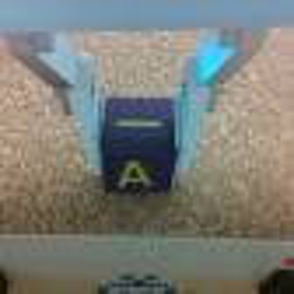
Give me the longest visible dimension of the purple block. approx. 5.1 cm
